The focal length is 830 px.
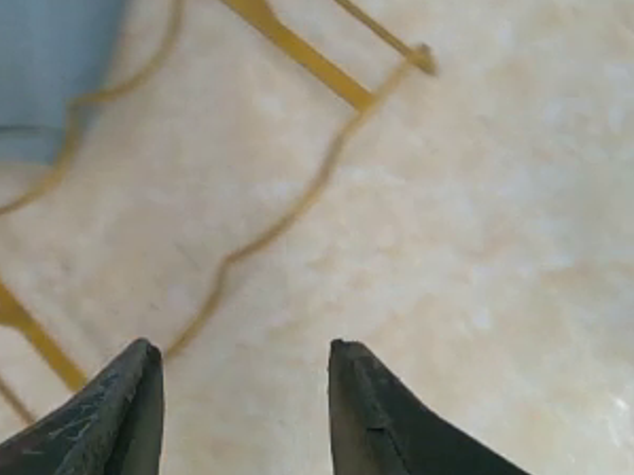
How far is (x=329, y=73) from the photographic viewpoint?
48.0 centimetres

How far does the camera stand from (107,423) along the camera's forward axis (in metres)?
0.10

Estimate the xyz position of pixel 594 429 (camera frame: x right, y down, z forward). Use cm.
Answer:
(15.2, 10.6, 46.6)

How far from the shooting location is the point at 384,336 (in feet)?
1.63

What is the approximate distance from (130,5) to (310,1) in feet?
0.42

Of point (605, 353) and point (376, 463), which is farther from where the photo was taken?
point (605, 353)

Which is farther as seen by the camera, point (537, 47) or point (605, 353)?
point (537, 47)

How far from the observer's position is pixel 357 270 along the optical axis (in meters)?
0.51

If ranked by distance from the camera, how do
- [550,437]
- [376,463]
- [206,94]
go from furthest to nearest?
[206,94]
[550,437]
[376,463]

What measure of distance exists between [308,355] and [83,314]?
0.496 ft

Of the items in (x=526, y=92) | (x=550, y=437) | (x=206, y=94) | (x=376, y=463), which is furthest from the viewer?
(x=206, y=94)

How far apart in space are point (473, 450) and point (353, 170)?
42.9 centimetres

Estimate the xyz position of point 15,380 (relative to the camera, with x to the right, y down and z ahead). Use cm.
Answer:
(-19.8, 9.4, 53.3)

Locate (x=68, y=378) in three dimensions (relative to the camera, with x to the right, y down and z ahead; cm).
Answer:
(-14.6, 8.3, 47.9)

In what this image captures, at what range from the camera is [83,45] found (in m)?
0.55

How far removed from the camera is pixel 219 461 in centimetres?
50.0

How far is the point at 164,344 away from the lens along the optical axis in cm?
52.0

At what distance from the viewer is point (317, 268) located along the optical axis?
0.51 meters

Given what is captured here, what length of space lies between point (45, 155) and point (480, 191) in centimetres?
28.0

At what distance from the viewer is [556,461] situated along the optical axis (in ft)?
1.53

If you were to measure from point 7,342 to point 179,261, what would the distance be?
130 millimetres

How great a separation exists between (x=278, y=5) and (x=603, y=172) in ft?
0.76

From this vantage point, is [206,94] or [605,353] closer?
[605,353]
